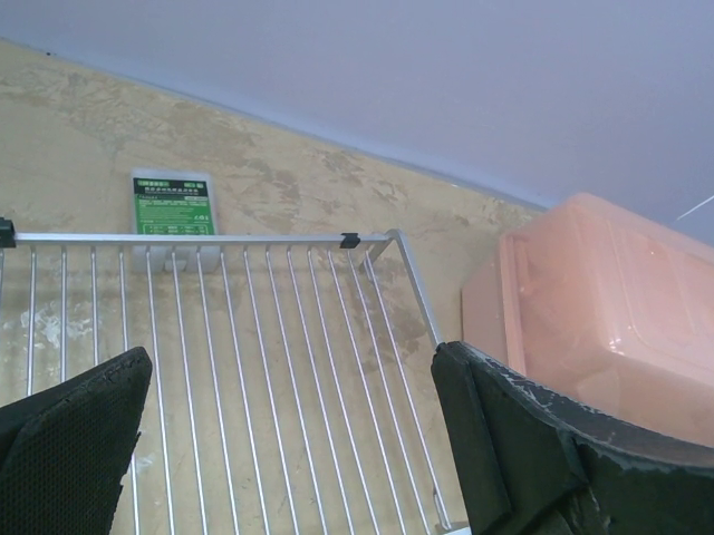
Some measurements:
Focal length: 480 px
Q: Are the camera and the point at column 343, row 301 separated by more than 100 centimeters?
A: no
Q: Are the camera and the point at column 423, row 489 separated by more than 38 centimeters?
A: yes
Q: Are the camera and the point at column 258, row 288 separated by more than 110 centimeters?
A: no
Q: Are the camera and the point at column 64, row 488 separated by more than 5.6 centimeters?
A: yes
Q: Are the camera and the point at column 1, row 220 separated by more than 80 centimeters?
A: no
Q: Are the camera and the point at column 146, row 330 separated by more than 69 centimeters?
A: no
